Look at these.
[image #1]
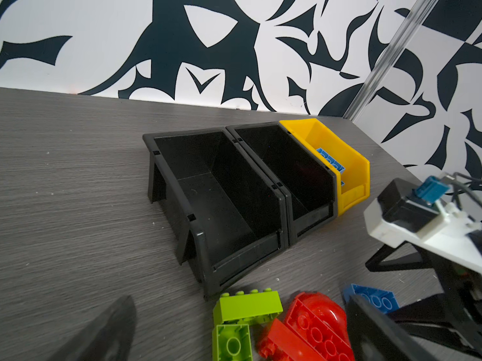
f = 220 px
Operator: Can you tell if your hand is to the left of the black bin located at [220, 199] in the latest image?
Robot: no
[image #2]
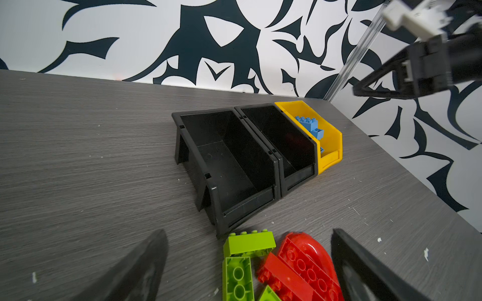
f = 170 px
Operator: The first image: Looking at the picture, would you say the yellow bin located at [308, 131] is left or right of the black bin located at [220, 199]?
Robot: right
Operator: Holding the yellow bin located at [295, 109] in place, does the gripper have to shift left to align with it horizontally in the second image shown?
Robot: no
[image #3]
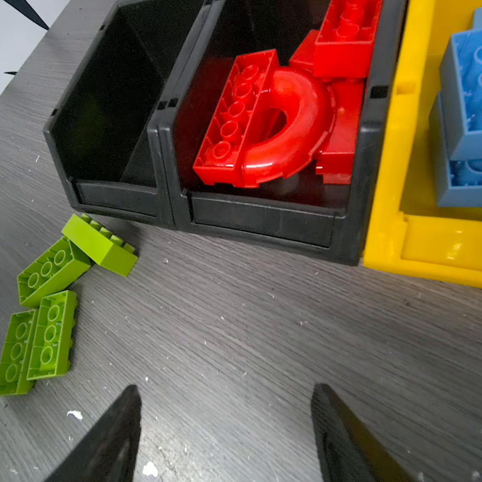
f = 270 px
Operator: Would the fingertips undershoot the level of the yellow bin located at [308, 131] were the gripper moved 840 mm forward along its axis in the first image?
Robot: no
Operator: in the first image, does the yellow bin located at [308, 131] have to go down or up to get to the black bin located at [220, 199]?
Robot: down
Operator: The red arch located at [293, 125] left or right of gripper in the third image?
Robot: right
